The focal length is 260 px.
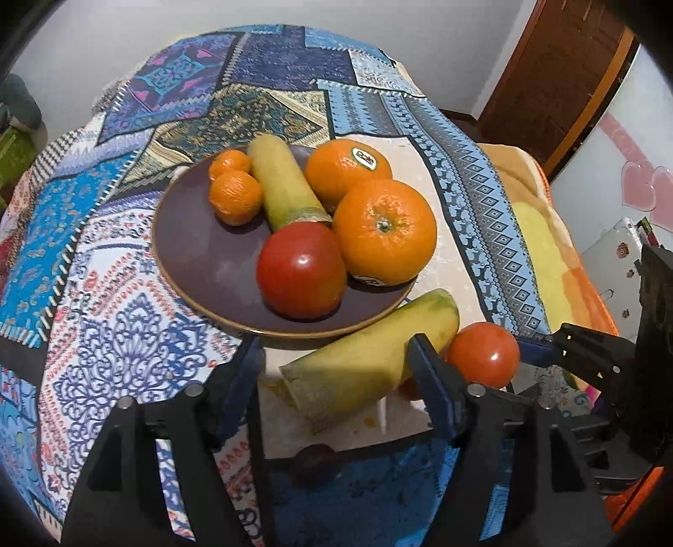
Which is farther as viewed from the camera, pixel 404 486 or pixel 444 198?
pixel 444 198

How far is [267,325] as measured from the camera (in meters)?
0.12

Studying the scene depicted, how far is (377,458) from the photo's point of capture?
0.355ft

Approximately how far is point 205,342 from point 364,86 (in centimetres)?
40.7

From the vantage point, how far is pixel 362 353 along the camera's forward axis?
0.12 m

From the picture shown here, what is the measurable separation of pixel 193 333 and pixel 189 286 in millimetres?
27

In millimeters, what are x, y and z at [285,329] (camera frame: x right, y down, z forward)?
(-25, 28, 120)

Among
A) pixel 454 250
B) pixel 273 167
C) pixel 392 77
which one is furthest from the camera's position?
pixel 392 77

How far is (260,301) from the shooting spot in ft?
0.44

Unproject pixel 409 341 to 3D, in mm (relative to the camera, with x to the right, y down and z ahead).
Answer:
(33, 32, 112)

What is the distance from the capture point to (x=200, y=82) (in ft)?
0.88

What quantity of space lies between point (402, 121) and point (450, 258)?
21.5 cm

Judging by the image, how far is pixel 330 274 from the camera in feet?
0.39

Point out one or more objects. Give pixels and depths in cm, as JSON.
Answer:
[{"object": "dark purple plate", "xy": [198, 269], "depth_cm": 13.6}, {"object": "red tomato", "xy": [301, 269], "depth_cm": 11.1}, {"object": "loose tomato", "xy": [484, 354], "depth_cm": 12.0}, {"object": "patchwork cloth", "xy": [126, 337], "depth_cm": 11.5}]

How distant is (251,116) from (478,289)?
0.965ft

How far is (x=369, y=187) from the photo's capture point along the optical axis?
14.0cm

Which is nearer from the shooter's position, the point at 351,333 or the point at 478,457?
the point at 478,457

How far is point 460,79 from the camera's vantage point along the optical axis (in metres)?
1.36
